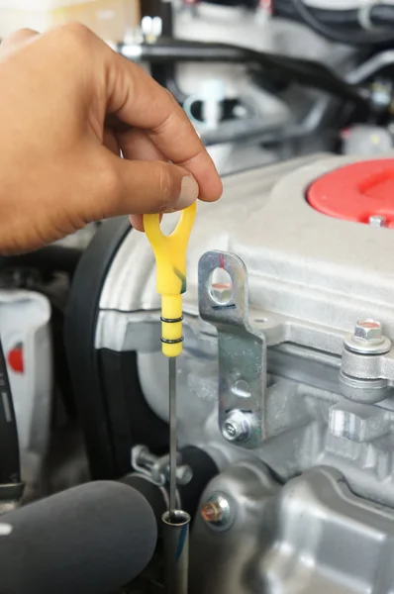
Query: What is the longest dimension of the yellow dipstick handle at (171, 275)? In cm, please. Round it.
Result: 7 centimetres
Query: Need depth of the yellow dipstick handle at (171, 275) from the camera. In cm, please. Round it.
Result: 51 centimetres
